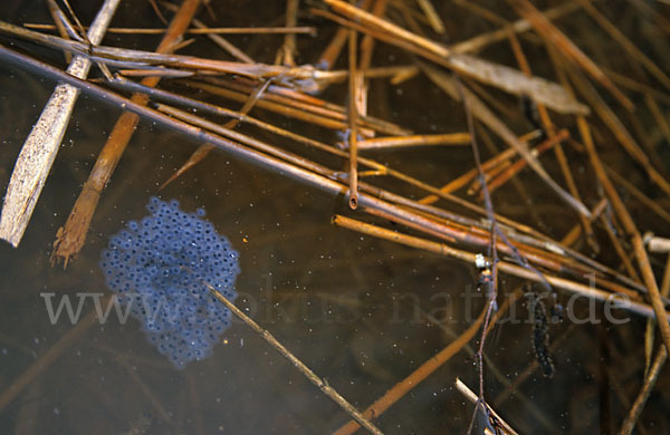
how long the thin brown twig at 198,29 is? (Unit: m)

0.170 m

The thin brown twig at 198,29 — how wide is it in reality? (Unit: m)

0.004 m

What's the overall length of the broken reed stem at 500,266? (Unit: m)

0.185 m

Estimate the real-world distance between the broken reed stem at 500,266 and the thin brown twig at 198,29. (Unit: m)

0.209 m

